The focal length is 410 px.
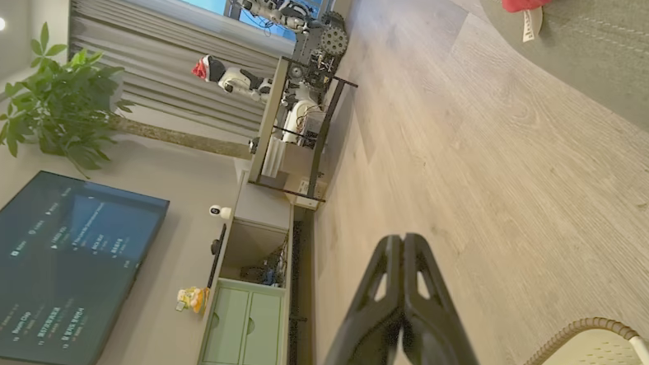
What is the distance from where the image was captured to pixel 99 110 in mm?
3535

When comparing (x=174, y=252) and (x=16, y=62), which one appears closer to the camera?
(x=174, y=252)

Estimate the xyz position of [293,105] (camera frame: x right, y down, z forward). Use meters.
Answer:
(-0.249, -0.650, 3.629)

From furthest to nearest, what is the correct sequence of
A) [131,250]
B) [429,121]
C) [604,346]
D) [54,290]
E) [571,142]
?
[131,250], [54,290], [429,121], [571,142], [604,346]

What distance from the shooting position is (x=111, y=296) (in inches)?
92.31

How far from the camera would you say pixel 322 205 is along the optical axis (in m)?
2.598

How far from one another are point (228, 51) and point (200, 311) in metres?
2.380

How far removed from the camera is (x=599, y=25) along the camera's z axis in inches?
8.48

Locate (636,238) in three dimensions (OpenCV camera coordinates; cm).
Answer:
(42.4, 7.8, 49.9)

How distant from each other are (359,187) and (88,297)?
1.497 m

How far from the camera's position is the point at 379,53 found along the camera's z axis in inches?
85.94

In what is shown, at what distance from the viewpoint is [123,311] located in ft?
7.646

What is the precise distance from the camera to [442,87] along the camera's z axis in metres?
1.267

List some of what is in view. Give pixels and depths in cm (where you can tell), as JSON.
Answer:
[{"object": "TV", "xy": [30, 273]}, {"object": "plant", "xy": [63, 104], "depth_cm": 343.3}]

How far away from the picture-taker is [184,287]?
8.176 feet

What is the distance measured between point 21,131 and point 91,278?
160.4cm

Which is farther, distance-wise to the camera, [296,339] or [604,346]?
[296,339]

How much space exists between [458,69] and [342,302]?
1.053m
